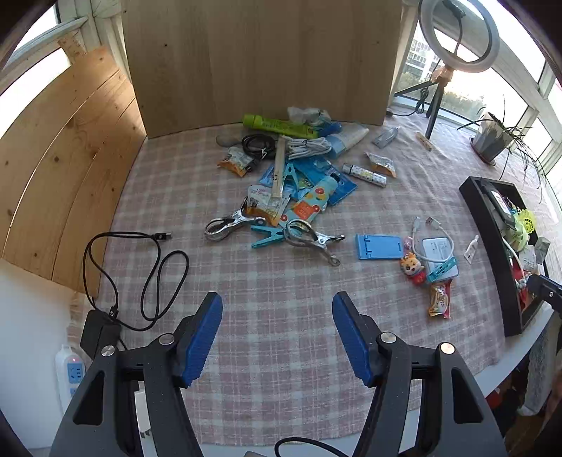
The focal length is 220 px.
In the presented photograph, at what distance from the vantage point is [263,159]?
350 millimetres

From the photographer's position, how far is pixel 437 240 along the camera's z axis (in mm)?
266

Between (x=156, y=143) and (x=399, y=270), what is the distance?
20.14 inches

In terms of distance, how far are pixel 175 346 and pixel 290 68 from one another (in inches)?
17.25

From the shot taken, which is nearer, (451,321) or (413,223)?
(451,321)

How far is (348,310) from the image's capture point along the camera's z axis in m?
0.09

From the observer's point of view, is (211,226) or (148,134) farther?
(148,134)

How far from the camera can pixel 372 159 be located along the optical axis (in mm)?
351

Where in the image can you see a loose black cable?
(155,267)

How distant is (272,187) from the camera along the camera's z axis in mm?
306

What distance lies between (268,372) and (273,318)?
0.07 m

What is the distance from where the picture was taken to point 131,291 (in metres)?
0.25

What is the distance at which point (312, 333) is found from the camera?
23.6 cm

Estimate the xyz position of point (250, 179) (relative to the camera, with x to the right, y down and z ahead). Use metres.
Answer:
(-0.042, -0.093, 0.331)

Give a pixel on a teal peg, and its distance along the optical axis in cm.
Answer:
[277,238], 27.7 cm

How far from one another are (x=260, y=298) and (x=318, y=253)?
9.4cm

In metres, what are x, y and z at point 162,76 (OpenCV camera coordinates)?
(-0.222, -0.312, 0.284)

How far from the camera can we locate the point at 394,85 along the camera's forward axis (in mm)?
403

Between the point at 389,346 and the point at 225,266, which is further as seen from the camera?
the point at 225,266
